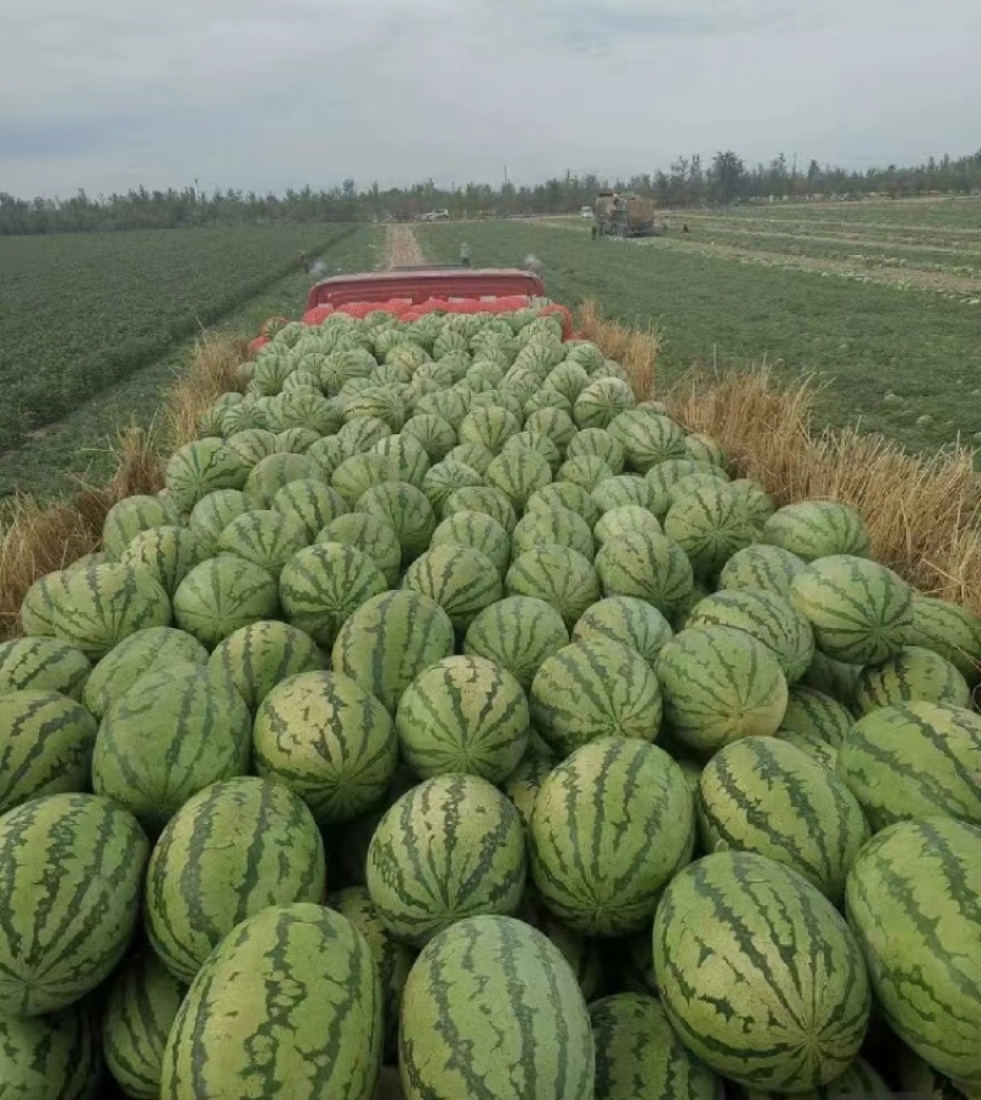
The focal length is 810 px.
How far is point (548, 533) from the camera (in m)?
3.078
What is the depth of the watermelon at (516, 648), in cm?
237.5
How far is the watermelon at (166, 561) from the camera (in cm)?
288.7
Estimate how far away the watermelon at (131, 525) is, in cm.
332.2
